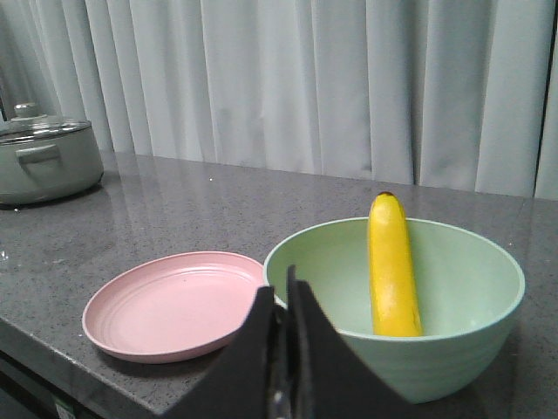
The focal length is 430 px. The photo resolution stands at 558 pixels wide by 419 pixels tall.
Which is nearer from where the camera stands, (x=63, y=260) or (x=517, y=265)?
(x=517, y=265)

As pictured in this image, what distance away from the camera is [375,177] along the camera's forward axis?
87.4 cm

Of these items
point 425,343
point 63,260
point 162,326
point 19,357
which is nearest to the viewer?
point 425,343

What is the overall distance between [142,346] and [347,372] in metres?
0.400

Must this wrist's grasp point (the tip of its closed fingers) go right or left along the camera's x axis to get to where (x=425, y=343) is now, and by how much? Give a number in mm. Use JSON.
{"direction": "right", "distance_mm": 87}

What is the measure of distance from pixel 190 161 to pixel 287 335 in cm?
110.9

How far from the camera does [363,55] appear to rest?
2.634 feet

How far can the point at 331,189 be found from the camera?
0.847m

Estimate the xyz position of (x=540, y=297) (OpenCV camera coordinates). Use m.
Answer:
(0.281, 0.104, 0.461)

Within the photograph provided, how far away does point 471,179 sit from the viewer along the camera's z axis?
0.782m

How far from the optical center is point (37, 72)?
156.1 centimetres

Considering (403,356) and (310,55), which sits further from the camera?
(310,55)

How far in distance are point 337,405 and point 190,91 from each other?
43.28 inches

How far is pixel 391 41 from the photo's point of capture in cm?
76.0

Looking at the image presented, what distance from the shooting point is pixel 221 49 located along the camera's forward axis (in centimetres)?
99.2

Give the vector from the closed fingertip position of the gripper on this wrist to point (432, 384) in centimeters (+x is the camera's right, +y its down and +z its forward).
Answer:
(10.1, 9.0, 17.0)

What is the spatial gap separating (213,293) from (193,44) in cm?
72.9

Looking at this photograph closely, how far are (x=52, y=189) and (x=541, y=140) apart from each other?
920mm

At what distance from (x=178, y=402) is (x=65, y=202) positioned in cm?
96.2

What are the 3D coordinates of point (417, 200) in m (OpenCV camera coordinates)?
(0.249, 0.002, 0.760)

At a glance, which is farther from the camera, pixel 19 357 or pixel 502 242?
pixel 502 242

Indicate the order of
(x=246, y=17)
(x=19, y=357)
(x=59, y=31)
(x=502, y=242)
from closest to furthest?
(x=19, y=357) → (x=502, y=242) → (x=246, y=17) → (x=59, y=31)

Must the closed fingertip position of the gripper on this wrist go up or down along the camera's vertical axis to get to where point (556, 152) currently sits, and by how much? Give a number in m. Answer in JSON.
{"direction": "up", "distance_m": 0.107}

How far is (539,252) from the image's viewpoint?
55.3cm

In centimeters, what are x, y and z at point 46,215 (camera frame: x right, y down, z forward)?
(-45.3, 3.1, 85.3)

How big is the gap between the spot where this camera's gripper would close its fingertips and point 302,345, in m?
0.034

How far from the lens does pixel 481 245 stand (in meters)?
0.377
